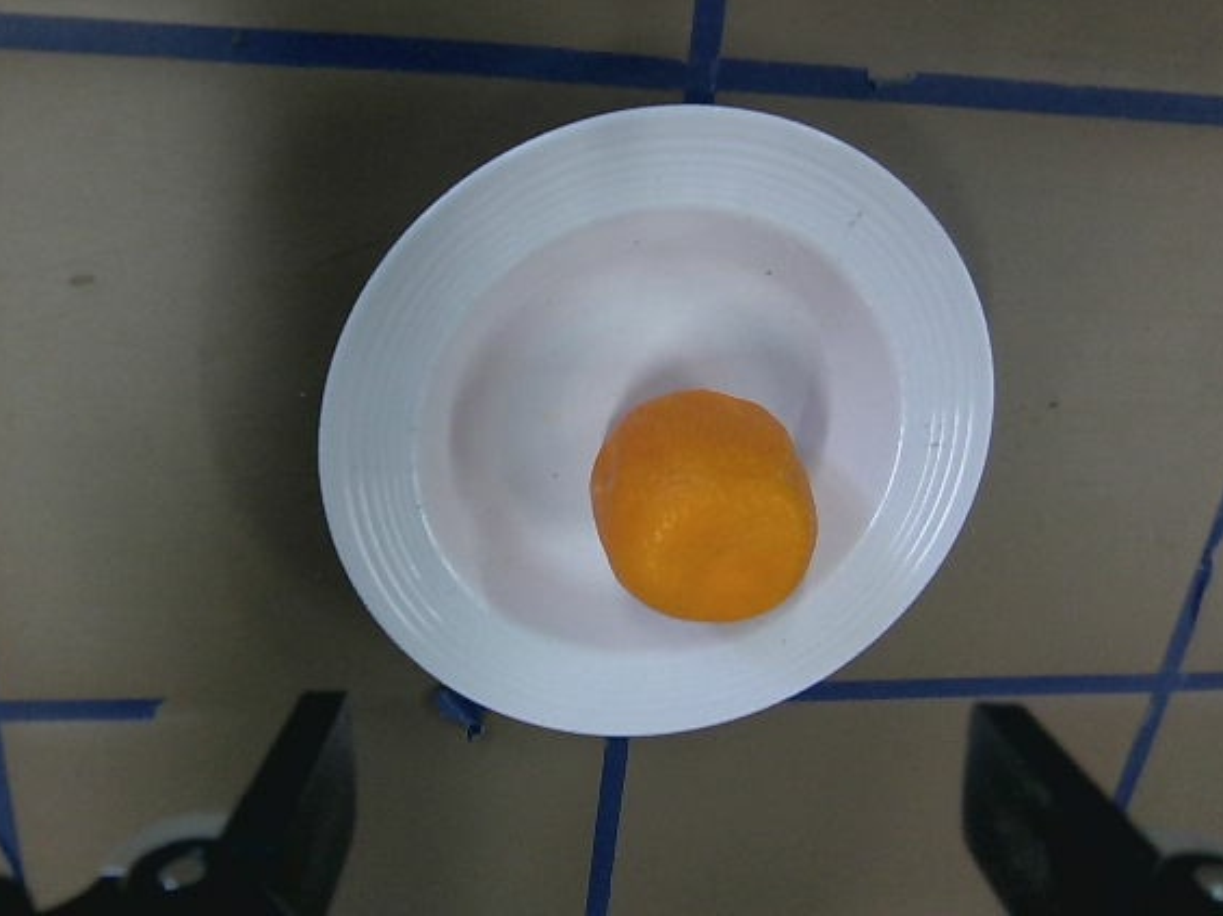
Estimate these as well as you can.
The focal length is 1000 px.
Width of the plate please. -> 0.219m.
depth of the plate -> 0.315m.
